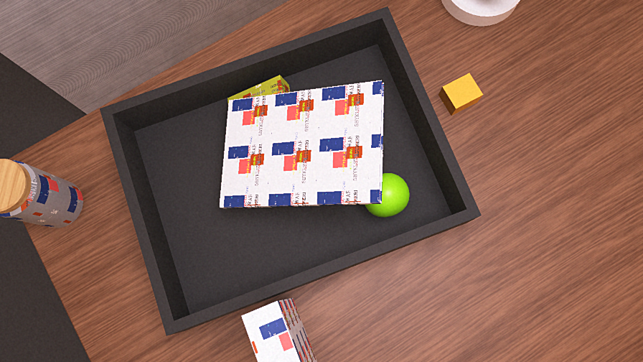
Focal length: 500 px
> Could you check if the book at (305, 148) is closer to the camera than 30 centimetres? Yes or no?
no
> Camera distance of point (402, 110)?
It's roughly 71.4 centimetres from the lens.
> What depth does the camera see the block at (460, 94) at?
69.0 centimetres.
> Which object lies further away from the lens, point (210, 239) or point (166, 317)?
Point (210, 239) is deeper.
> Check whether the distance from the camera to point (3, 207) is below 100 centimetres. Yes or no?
yes
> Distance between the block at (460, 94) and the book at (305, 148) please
Approximately 23.8 centimetres.
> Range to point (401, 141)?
Looks like 70.5 centimetres.
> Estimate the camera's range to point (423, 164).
69.7 centimetres, roughly.
